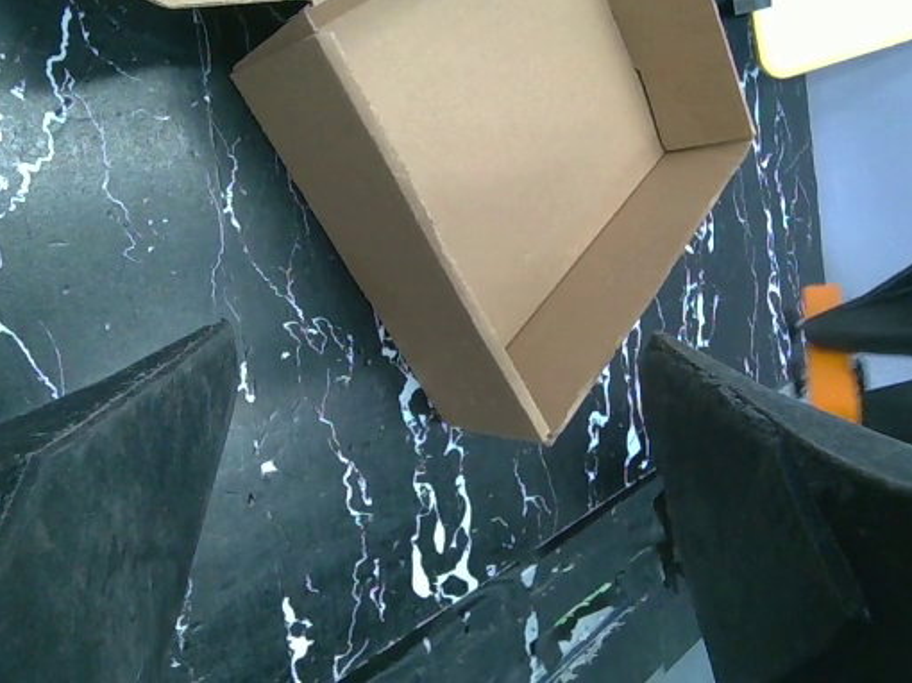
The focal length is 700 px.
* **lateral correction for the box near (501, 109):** Right
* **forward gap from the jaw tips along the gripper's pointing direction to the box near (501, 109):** 0.209m
